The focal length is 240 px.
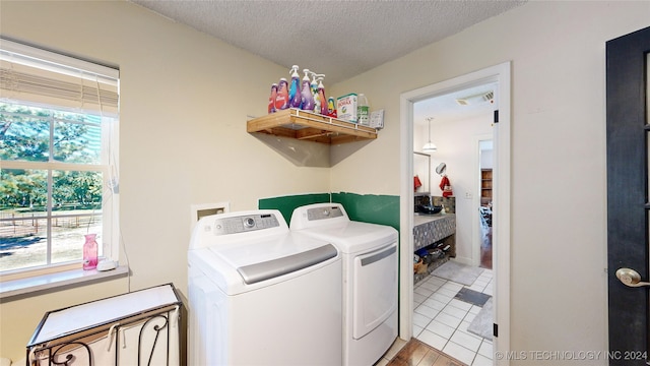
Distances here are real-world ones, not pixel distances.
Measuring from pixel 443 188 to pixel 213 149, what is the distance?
3.62 m

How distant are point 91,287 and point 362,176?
6.28ft

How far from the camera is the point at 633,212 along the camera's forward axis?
0.99 meters

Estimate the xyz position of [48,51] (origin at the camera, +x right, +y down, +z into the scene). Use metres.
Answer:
(-1.33, -0.63, 1.14)

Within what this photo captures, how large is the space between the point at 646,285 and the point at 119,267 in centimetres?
243

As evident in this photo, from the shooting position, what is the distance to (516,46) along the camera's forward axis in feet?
4.56

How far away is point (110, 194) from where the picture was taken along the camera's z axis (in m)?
1.33

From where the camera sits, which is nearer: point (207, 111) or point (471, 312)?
point (207, 111)

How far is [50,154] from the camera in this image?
1.19 m

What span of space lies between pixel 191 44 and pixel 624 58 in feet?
7.38

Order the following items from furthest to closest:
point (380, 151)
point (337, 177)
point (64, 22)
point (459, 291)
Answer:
point (459, 291) → point (337, 177) → point (380, 151) → point (64, 22)

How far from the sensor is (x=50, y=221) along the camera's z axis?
119cm

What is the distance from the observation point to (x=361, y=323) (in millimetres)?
1510

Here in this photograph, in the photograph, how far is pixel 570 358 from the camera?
122 centimetres

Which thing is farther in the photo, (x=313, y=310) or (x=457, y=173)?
(x=457, y=173)

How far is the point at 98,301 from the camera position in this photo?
1.18 m

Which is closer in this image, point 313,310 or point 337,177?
point 313,310

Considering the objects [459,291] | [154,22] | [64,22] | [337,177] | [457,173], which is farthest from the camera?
[457,173]

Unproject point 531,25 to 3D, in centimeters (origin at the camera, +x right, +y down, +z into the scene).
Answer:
(117, -89, 134)

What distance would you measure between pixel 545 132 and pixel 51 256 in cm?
267

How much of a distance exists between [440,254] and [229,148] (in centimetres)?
334

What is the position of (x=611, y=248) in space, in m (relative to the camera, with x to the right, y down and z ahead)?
(1.26, 0.29, 1.04)

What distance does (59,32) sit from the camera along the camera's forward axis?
114 cm
